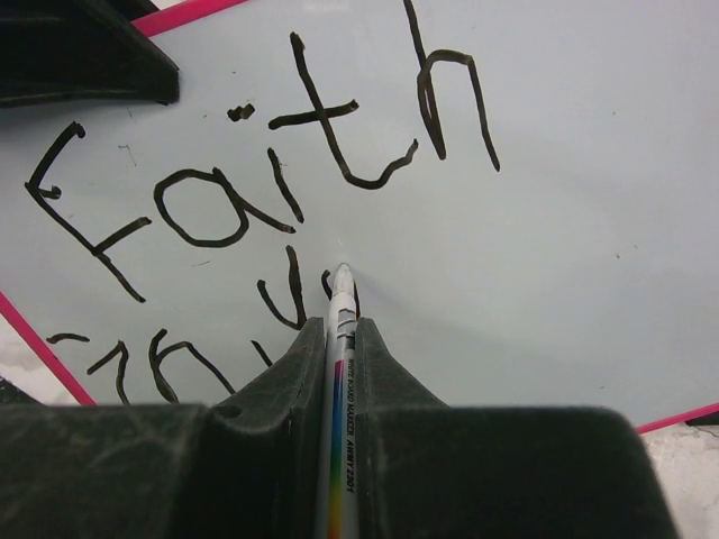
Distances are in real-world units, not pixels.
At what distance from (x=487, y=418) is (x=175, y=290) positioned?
0.179 metres

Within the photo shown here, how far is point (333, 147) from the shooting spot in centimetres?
16.9

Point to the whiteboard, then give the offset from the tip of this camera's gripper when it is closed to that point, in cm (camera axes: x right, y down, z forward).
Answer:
(539, 225), offset (8.4, -4.0, 4.4)

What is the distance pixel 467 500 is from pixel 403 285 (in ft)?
0.557

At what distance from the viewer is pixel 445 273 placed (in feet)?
0.653

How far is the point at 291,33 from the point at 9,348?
393 millimetres

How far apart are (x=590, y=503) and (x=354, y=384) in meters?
0.081

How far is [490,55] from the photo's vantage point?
0.159 meters

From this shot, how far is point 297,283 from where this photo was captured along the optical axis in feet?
0.635

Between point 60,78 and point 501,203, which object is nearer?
point 60,78

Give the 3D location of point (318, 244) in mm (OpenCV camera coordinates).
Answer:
(-19, -12, 186)

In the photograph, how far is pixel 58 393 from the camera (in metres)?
0.357

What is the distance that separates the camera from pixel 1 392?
378 mm

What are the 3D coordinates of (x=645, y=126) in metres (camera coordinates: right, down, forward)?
(0.115, -0.059, 0.177)

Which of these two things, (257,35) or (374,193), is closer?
(257,35)

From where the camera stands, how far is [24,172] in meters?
0.160

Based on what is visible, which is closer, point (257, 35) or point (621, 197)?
point (257, 35)

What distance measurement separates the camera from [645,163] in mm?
185
